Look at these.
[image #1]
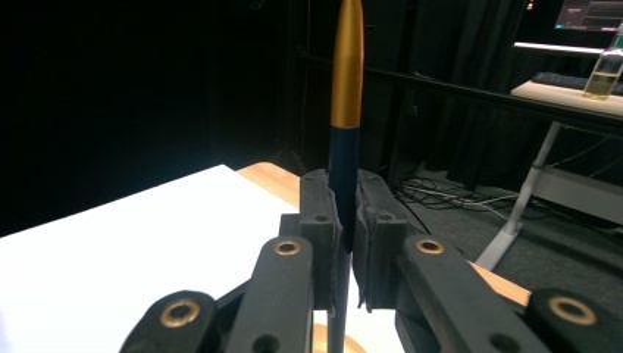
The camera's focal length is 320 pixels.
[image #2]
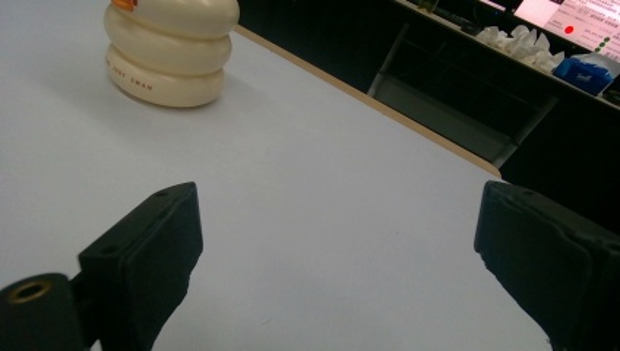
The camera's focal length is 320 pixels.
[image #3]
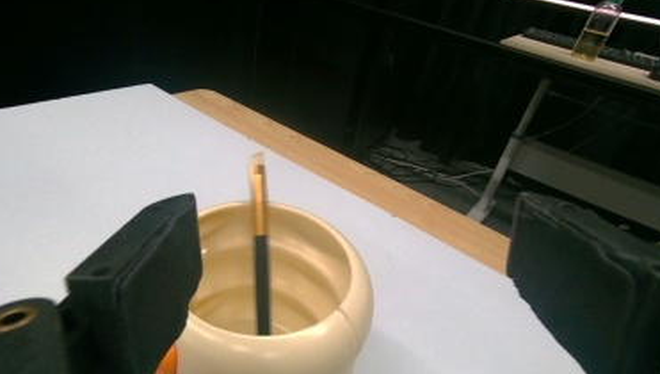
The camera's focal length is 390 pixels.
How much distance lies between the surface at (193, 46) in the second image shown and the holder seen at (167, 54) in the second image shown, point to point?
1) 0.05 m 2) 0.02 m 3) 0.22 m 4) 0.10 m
2)

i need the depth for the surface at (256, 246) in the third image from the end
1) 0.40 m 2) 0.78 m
1)

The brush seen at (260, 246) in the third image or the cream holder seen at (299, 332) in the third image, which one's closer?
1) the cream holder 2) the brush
1)

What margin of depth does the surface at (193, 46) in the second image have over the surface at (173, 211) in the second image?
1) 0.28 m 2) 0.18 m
2)

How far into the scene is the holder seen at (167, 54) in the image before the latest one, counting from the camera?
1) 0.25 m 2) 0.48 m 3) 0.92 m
1)

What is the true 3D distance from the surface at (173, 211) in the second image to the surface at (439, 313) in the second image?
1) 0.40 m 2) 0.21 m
2)

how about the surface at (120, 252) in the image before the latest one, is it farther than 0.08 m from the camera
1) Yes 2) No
2)

